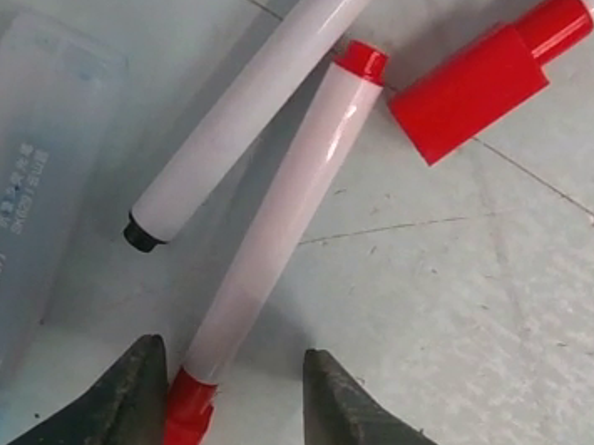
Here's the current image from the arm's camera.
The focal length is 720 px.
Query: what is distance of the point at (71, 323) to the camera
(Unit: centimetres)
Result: The camera is 15.2 centimetres from the point at (71, 323).
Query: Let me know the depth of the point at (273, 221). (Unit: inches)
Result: Estimated at 5.2 inches.
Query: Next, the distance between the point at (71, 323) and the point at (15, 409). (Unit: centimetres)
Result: Approximately 2.8 centimetres.
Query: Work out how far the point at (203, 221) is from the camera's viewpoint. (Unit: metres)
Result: Close to 0.143 metres.
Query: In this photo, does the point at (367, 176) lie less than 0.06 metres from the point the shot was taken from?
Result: no
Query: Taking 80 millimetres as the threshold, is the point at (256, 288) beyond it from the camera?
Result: yes
